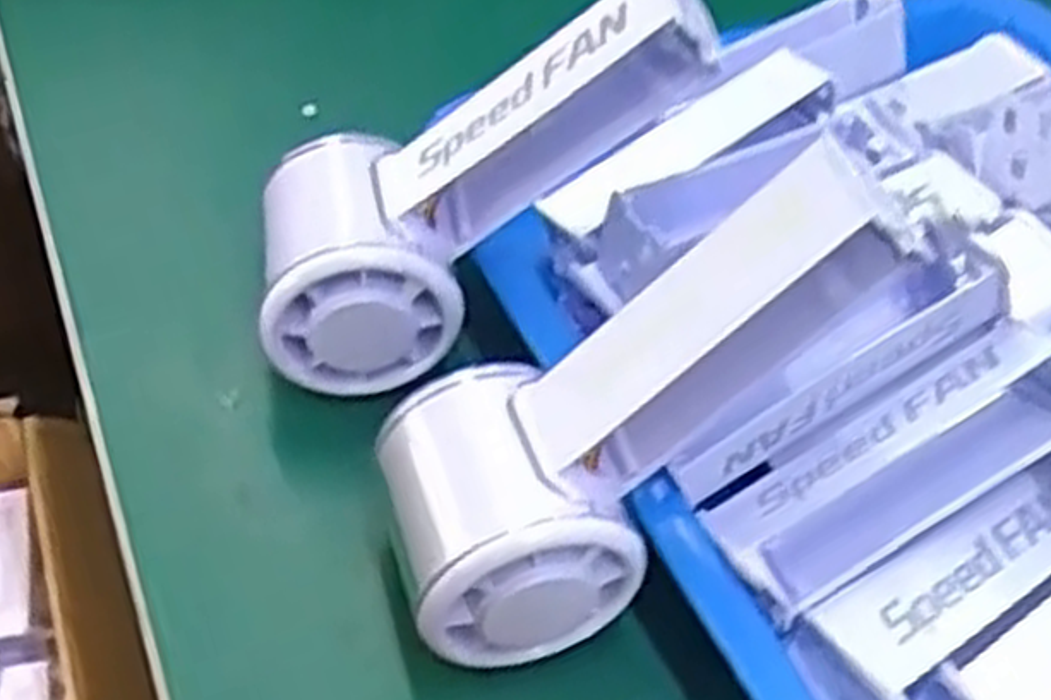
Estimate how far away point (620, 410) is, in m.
0.294
